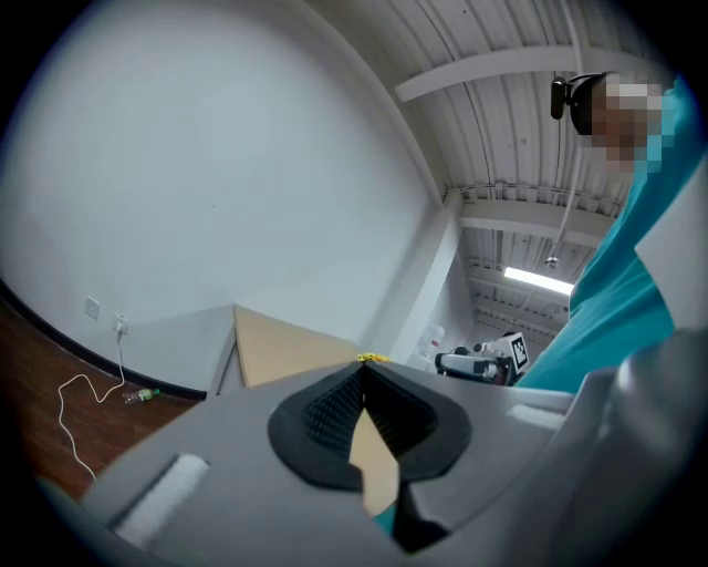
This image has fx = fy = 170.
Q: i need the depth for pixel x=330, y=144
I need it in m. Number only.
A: 0.89
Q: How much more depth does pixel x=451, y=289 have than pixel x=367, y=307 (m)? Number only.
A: 1.37
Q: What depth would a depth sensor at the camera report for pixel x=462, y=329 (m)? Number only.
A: 4.21
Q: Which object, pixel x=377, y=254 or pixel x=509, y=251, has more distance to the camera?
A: pixel x=509, y=251
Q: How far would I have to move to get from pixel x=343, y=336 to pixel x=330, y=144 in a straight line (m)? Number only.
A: 1.43
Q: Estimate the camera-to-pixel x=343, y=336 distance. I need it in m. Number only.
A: 1.39
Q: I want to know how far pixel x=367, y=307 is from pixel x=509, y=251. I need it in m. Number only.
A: 2.61
